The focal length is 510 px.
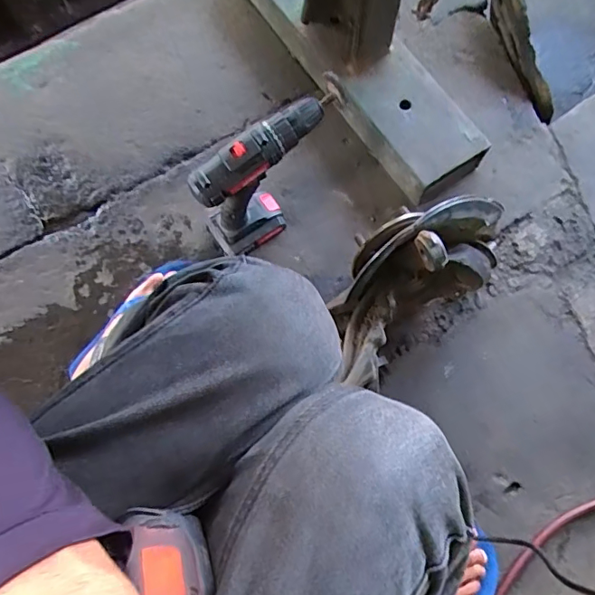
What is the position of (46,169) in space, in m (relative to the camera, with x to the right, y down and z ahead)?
(-0.416, -0.212, 0.849)

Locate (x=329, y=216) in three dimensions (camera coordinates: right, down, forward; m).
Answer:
(0.052, -0.130, 0.816)

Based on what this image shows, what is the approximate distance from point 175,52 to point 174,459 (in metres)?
0.830

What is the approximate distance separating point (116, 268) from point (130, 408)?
1.810ft

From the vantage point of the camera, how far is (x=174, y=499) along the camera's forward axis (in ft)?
0.962

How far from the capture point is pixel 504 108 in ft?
2.843

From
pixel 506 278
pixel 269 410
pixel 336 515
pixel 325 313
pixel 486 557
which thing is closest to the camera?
pixel 336 515

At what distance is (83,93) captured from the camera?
906 millimetres

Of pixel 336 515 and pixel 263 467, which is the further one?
pixel 263 467

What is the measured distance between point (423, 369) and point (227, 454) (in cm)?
49.1

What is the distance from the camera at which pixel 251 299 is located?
1.028 feet

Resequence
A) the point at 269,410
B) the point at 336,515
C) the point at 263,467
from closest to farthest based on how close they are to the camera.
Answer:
the point at 336,515 < the point at 263,467 < the point at 269,410

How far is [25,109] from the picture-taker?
0.876m

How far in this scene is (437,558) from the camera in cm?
25.3

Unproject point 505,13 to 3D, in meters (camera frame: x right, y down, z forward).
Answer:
(0.363, -0.495, 0.879)

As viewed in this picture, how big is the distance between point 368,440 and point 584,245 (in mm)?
686

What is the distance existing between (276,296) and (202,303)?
0.153 feet

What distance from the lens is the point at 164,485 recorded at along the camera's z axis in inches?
11.31

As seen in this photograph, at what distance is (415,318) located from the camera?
74.6 cm

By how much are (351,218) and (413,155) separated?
133 mm

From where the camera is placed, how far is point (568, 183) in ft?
2.683

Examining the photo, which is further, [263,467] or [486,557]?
[486,557]

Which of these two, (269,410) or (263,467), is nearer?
(263,467)
